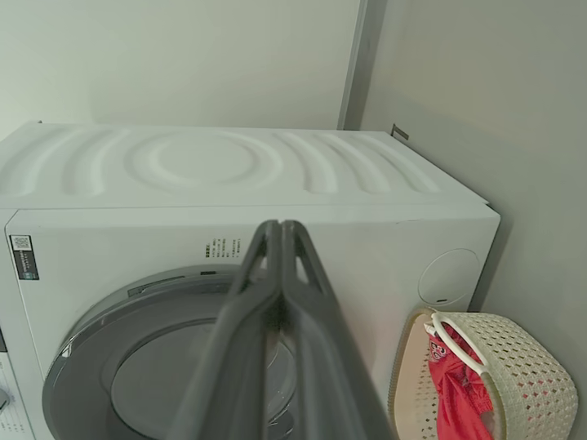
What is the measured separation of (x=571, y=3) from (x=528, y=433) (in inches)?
18.82

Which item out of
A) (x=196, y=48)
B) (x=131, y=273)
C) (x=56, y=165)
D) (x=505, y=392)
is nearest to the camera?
(x=505, y=392)

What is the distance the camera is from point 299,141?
79.8 cm

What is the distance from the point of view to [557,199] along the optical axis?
1.622ft

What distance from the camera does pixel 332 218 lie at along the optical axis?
52.5 centimetres

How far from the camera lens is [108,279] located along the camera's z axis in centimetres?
47.6

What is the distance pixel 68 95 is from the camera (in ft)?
2.940

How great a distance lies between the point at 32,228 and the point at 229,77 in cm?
63.8

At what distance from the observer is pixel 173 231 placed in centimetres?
46.9

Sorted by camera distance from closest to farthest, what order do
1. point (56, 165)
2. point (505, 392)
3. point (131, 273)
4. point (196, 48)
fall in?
point (505, 392)
point (131, 273)
point (56, 165)
point (196, 48)

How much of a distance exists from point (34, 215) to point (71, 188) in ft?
0.246

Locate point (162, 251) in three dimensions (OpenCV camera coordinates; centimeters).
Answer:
(-16.1, 3.8, 48.0)

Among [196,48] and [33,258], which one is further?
[196,48]

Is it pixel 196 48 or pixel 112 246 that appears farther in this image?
pixel 196 48

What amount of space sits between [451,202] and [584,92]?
199 mm

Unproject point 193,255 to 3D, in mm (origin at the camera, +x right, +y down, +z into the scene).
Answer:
(-124, 43, 490)

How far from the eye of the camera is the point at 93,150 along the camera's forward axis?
25.40 inches

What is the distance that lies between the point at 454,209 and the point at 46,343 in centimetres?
58.4

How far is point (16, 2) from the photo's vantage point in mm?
790

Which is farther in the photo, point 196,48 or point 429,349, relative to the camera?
point 196,48

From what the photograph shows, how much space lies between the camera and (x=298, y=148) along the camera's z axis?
0.764 m

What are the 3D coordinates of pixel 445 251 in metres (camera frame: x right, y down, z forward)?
(0.209, 0.043, 0.567)

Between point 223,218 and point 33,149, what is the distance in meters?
0.388
